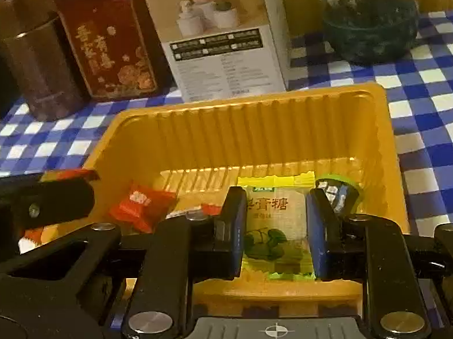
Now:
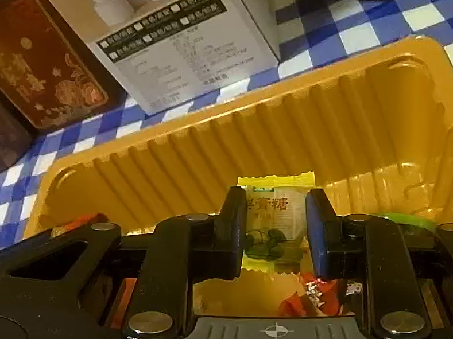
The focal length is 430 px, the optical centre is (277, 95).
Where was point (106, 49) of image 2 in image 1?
[174, 50]
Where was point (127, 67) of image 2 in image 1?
[184, 67]
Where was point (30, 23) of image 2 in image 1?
[120, 17]
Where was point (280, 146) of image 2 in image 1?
[280, 129]
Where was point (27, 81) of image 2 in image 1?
[101, 58]
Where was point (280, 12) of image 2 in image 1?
[294, 60]
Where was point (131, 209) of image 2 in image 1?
[164, 156]
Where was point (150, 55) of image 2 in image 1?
[203, 63]
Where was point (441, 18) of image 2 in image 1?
[399, 84]
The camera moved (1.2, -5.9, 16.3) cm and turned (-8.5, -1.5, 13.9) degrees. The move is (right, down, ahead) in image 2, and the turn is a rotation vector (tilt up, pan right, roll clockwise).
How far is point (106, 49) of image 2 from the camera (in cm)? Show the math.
Same point in image 1: (174, 50)
Lens distortion: too large to triangulate
Estimated depth: about 33.3 cm
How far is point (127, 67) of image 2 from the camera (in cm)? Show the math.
Same point in image 1: (184, 67)
Lens distortion: too large to triangulate
Estimated depth: about 34.8 cm
